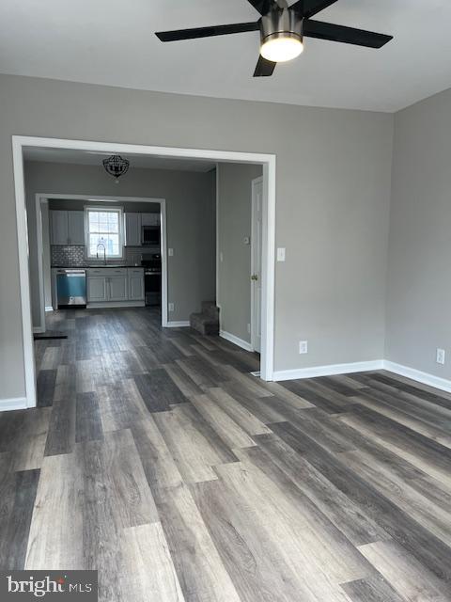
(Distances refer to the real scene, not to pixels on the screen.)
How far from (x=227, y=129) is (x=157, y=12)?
4.71 feet

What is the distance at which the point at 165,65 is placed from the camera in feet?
9.96

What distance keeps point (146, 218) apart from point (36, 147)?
21.5 ft

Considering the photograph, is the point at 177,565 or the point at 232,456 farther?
the point at 232,456

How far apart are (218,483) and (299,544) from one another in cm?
61

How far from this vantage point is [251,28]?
6.70 ft

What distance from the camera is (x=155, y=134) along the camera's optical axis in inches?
139

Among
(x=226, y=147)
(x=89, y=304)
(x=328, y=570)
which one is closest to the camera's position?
(x=328, y=570)

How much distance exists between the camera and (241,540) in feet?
6.01

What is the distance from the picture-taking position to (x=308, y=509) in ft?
6.75

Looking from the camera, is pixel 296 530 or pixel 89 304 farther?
pixel 89 304

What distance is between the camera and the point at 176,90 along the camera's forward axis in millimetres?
3510

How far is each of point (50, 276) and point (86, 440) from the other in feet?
22.2

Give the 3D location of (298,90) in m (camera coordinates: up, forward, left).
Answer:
(1.74, 3.56, -0.60)

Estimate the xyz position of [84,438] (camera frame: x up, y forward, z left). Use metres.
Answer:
(-0.91, 2.85, 0.94)

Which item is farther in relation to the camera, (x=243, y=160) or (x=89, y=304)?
(x=89, y=304)

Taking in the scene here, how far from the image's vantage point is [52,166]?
21.5 feet

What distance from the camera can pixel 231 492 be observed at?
7.25ft

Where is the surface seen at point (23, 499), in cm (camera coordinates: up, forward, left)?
(-99, 215, 101)

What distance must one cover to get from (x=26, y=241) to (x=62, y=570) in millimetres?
2456

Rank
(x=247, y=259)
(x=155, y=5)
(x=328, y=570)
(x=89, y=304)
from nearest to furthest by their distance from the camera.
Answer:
(x=328, y=570), (x=155, y=5), (x=247, y=259), (x=89, y=304)

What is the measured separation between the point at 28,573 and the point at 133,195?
19.6ft

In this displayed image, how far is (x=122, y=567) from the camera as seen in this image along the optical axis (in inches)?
65.7
